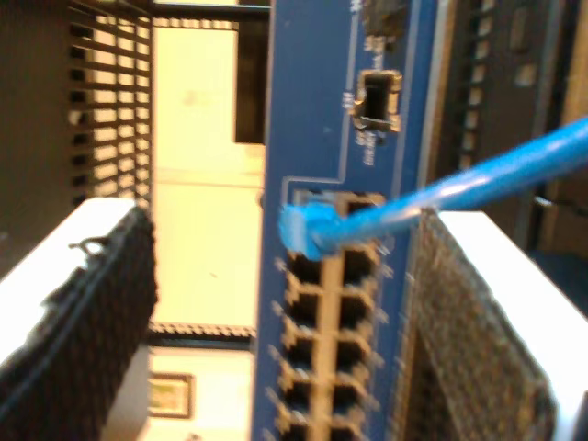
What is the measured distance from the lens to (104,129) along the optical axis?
16.52 inches

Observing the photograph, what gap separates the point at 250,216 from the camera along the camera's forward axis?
101.00 inches

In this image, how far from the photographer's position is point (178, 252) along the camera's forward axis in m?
2.600

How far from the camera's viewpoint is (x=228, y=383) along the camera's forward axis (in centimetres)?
200.1

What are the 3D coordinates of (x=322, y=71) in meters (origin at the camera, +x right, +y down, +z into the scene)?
(0.006, -0.039, 0.150)

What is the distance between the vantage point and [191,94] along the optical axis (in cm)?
229.2

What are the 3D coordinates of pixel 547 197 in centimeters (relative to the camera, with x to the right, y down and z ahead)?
(6.3, -0.6, 14.5)

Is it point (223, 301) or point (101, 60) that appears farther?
point (223, 301)

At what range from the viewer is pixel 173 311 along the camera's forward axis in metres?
2.679

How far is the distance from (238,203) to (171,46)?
28.62 inches

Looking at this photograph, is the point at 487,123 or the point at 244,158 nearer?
the point at 487,123

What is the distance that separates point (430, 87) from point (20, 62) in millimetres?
244

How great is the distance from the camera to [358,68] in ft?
0.489

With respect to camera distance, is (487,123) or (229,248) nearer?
(487,123)

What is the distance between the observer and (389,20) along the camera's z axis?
145mm

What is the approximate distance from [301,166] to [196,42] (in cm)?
223.1

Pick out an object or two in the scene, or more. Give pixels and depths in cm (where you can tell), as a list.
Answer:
- cable [478,179]
- blue switch panel [322,110]: 15.2 cm

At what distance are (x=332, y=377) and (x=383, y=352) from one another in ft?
0.058
